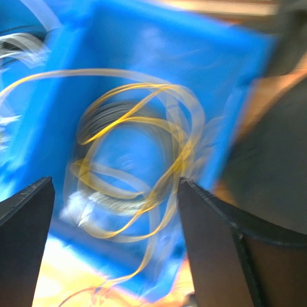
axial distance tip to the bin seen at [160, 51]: 160 mm.
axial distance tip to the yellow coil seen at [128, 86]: 184 mm.
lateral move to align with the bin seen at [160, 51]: Right: 43 mm.
